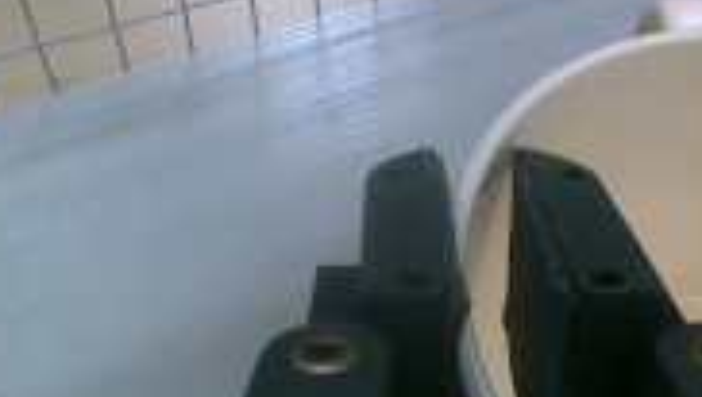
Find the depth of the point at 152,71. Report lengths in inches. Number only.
12.1
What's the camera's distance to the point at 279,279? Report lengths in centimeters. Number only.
23.7
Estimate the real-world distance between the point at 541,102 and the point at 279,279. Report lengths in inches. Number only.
4.6
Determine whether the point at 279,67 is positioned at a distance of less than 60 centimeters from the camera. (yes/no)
yes
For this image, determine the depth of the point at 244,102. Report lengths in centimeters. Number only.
29.3
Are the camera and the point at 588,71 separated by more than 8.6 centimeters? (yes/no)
yes
